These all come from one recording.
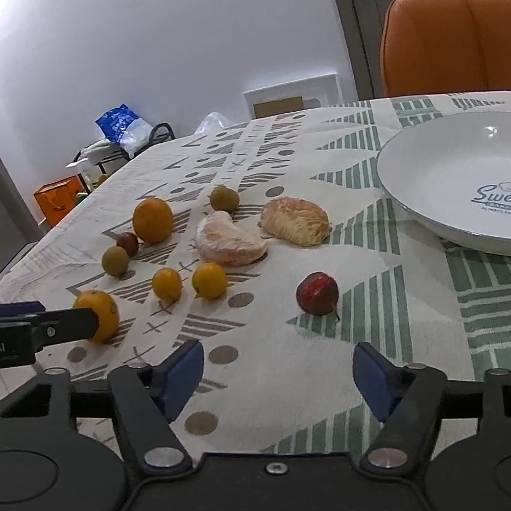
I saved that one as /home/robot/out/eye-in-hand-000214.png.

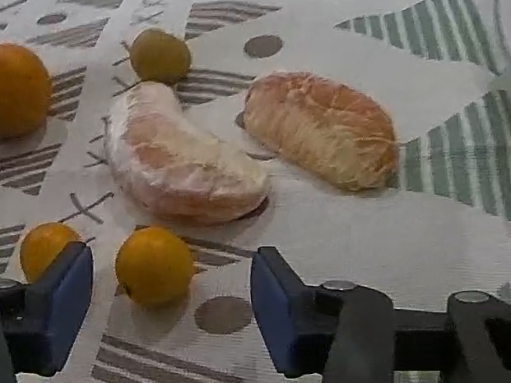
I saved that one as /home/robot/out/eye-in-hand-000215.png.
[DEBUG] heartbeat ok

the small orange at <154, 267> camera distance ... 187 millimetres
